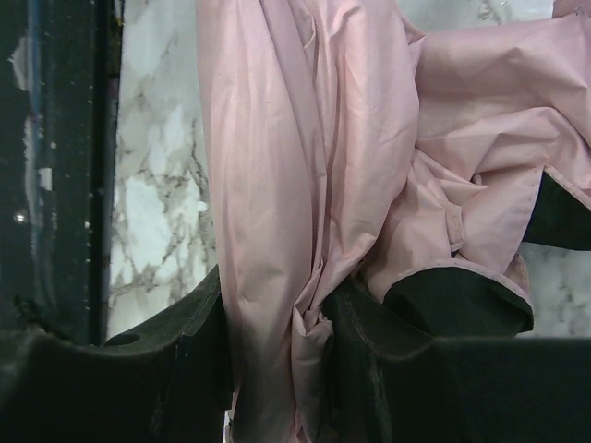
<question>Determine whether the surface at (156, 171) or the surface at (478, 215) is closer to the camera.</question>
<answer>surface at (478, 215)</answer>
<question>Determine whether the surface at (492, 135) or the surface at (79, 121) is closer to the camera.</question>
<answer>surface at (492, 135)</answer>
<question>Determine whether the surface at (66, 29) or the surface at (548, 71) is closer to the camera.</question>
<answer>surface at (548, 71)</answer>
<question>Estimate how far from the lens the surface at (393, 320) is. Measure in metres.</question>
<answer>0.084</answer>
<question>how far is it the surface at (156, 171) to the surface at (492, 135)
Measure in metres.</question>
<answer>0.169</answer>
